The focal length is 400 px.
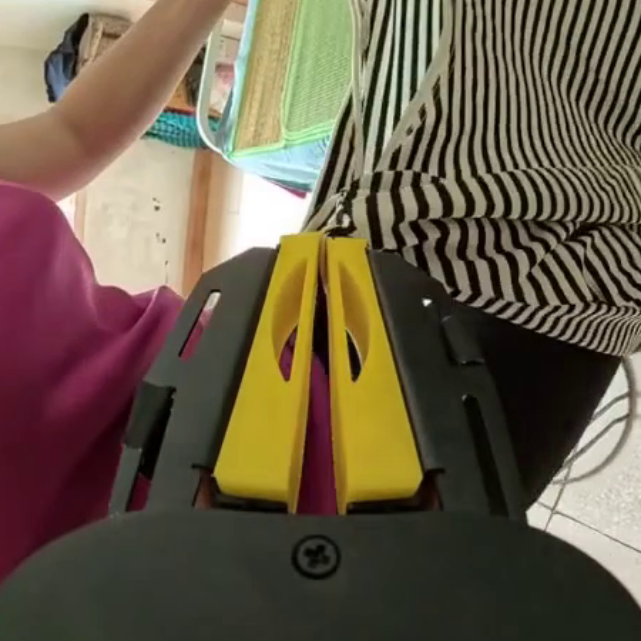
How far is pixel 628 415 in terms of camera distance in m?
0.64

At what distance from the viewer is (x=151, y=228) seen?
2873mm

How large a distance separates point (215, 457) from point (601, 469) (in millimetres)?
897

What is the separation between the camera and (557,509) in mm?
760

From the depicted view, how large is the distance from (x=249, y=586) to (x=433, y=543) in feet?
0.08

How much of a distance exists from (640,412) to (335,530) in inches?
33.06

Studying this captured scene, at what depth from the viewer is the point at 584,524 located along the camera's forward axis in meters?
0.70

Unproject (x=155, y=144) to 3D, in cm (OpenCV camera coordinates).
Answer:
(-127.6, -131.4, 270.1)

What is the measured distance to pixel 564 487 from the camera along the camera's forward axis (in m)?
0.75

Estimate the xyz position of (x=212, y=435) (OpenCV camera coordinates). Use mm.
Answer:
(-19, 21, 70)

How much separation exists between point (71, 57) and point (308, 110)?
6.284 ft

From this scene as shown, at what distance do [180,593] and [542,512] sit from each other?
3.288ft

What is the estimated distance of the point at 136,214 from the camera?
2.79 metres

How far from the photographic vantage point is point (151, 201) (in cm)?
281.1

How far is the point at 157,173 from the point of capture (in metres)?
2.77

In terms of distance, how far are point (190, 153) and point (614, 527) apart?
10.539 ft

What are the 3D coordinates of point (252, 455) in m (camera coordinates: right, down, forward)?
(-0.012, 0.024, 0.068)

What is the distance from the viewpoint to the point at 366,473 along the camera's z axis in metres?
0.07
